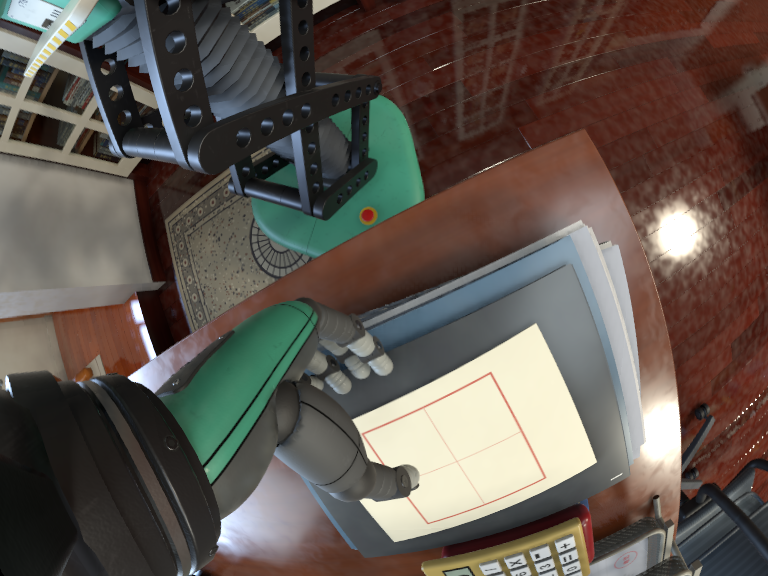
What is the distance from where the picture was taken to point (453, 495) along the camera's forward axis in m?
0.212

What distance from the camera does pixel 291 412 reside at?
88mm

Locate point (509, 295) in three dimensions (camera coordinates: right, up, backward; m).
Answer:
(0.086, -0.005, -0.199)

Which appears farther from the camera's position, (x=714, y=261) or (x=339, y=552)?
(x=714, y=261)

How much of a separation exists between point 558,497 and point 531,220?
252 mm

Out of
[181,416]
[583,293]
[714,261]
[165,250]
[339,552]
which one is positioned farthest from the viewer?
[165,250]

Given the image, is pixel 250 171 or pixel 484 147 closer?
pixel 250 171

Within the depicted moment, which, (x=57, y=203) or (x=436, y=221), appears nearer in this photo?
(x=436, y=221)

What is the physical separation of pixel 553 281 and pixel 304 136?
426mm

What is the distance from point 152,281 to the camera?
1.229m

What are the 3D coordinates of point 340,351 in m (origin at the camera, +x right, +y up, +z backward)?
(-0.029, -0.043, -0.203)

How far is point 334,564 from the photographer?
1.091ft

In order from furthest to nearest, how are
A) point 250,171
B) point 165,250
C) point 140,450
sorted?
point 165,250 > point 250,171 > point 140,450

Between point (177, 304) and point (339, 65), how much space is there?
1341 millimetres

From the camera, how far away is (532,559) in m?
0.175

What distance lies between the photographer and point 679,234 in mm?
776

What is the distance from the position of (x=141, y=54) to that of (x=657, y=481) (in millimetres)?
814

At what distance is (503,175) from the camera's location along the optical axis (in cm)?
25.9

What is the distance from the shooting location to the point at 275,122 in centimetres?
33.4

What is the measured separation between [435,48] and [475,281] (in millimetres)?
1207

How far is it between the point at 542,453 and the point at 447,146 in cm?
99.8

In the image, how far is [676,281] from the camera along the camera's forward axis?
31.13 inches

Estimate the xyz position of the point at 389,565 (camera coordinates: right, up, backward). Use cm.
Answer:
(0.8, -39.2, -31.1)
